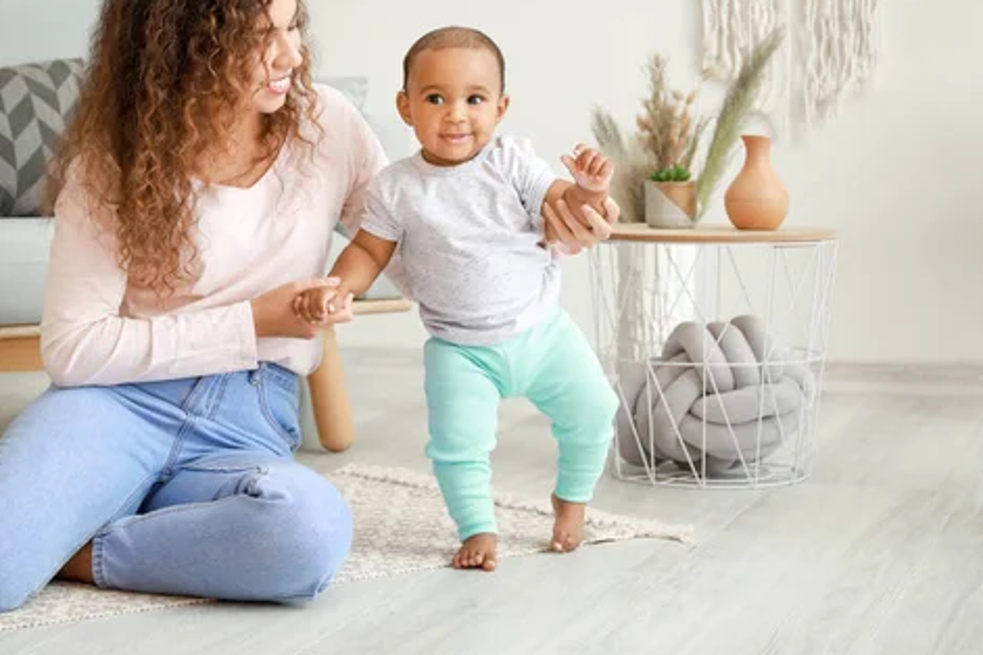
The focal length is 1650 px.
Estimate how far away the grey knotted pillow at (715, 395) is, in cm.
240.4
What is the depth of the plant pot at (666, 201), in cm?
247.7
